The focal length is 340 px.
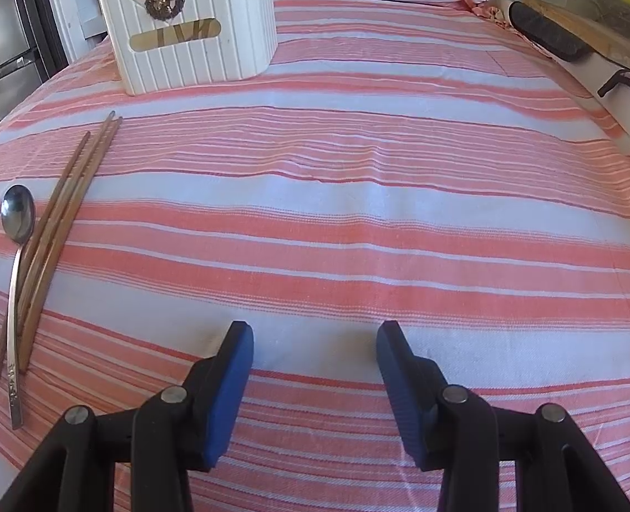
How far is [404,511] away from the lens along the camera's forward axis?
0.08 m

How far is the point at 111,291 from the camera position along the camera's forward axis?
14.2 centimetres

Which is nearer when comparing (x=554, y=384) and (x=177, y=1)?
(x=554, y=384)

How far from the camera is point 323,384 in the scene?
115 millimetres

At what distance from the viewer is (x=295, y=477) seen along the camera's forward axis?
0.09 meters

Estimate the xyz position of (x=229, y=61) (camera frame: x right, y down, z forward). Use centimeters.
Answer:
(-7.8, -17.5, 26.6)

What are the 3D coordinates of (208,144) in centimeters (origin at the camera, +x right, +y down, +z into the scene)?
(-7.2, -7.4, 21.2)

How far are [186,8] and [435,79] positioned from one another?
230 mm

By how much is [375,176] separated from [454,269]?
7.0 cm

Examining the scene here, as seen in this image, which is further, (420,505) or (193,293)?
(193,293)

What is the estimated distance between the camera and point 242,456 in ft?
0.32

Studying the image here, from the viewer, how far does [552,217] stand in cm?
15.7

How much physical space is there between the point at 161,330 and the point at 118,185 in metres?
0.12

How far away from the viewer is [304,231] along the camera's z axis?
0.16m

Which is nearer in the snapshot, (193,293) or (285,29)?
(193,293)

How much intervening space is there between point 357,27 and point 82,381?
18.37 inches

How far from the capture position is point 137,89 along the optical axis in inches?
11.11

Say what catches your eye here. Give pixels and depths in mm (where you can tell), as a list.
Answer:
- chopsticks (59,222): 176 mm
- spoon (17,255)
